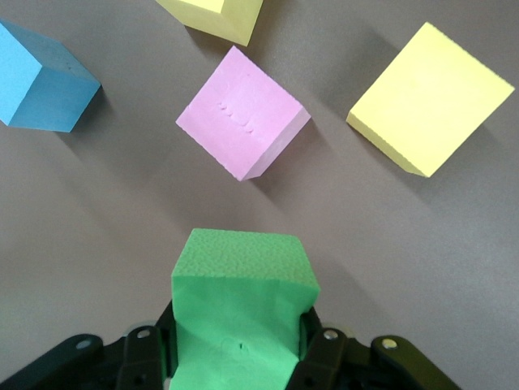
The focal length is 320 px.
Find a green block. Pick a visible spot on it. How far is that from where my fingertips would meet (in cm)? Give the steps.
Where the fingertips would meet: pixel (242, 317), depth ≈ 16.4 cm
Green block: pixel (244, 286), depth ≈ 12.6 cm
Ahead = object depth - fingertip depth = 12.6 - 16.4 = -3.8 cm
Right of the fingertips ≈ 0.3 cm
Down from the fingertips ≈ -2.7 cm
Straight-line distance = √(ahead² + right² + down²) = √((-3.8)² + 0.3² + (-2.7)²) = 4.7 cm
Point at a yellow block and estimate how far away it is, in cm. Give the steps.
Pixel: (435, 93)
Edges: (387, 68), (467, 137)
Apparent size = √((467 - 387)² + (137 - 68)²) = 106 px
Actual size ≈ 5.9 cm
Distance = focal length × actual size / apparent size = 320 × 5.9 / 106 = 17.8 cm
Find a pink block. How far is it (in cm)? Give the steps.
Pixel: (242, 117)
Edges: (210, 153), (273, 80)
Apparent size = √((273 - 210)² + (153 - 80)²) = 96 px
Actual size ≈ 6.2 cm
Distance = focal length × actual size / apparent size = 320 × 6.2 / 96 = 20.7 cm
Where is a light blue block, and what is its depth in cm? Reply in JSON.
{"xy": [47, 88], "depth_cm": 24.8}
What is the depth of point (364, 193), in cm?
24.8
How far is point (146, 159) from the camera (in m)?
0.287
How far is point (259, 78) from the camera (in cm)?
19.6
